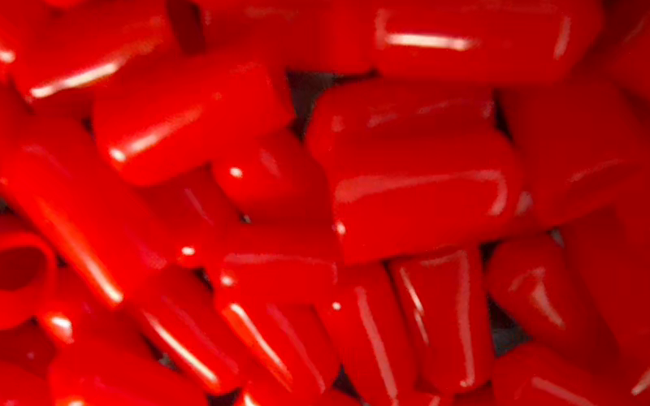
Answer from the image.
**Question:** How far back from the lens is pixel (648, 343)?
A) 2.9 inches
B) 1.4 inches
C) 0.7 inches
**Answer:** A

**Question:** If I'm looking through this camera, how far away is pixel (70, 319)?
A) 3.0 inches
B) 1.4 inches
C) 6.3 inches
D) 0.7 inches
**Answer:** A

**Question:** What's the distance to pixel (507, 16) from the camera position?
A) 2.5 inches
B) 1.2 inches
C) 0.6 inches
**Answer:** A

